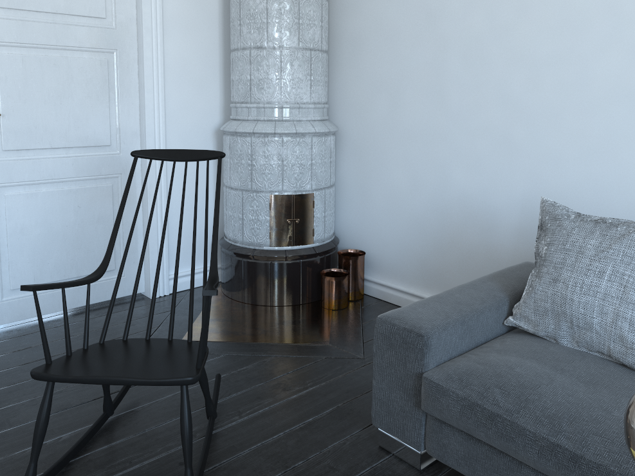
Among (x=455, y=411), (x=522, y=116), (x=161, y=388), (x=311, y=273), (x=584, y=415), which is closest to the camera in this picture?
(x=584, y=415)

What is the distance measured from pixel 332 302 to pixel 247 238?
2.05 ft

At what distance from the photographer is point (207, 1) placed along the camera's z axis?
340 centimetres

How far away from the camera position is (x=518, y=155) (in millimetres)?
2715

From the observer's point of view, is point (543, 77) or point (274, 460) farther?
point (543, 77)

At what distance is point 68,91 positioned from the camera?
3.03 meters

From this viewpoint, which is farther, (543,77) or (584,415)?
(543,77)

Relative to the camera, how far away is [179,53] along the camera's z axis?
335 cm

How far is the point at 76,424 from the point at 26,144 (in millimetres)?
1522

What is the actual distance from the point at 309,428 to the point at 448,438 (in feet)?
1.91

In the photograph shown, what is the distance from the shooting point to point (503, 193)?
2.81m

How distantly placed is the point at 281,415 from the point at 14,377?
4.00ft

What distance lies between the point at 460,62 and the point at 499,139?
0.46 metres

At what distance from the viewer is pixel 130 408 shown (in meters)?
2.34

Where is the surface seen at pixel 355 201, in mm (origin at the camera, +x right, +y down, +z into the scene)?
(242, -236, 3597)

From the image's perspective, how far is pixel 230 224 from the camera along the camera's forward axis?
3.47 metres

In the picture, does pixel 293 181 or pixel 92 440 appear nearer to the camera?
pixel 92 440

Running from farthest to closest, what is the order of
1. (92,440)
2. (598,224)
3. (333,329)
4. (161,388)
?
(333,329) → (161,388) → (92,440) → (598,224)

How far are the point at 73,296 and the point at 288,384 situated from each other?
1.51 metres

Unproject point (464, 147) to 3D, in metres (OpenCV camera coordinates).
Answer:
(0.77, -0.47, 2.93)

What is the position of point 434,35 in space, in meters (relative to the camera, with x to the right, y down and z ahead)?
(0.63, -1.09, 2.94)

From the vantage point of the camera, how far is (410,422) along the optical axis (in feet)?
6.35

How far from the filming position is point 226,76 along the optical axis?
11.8ft
